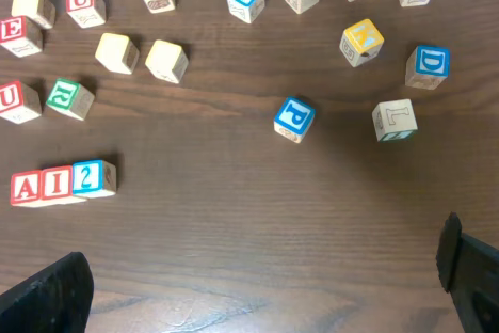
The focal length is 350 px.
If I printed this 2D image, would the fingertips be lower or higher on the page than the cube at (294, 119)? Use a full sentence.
The fingertips are lower in the 2D image.
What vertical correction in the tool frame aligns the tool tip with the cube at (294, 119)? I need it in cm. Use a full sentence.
The gripper's vertical error to the cube at (294, 119), expressed in its own frame, is 4.1 cm down.
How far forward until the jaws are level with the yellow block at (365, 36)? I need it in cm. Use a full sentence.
The approach depth from the fingertips to the yellow block at (365, 36) is about 28.5 cm.
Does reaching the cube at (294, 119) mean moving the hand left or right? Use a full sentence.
With the gripper as reference, the cube at (294, 119) sits to the right.
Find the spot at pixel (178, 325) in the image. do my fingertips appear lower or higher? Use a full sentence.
In the image, the fingertips appear higher than the spot at pixel (178, 325).
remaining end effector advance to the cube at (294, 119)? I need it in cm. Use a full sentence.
Along where the gripper points, the separation between its tips and the cube at (294, 119) is 23.4 cm.
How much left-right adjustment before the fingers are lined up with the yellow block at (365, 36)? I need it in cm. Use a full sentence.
The lateral shift required before the jaws line up with the yellow block at (365, 36) is 10.5 cm right.
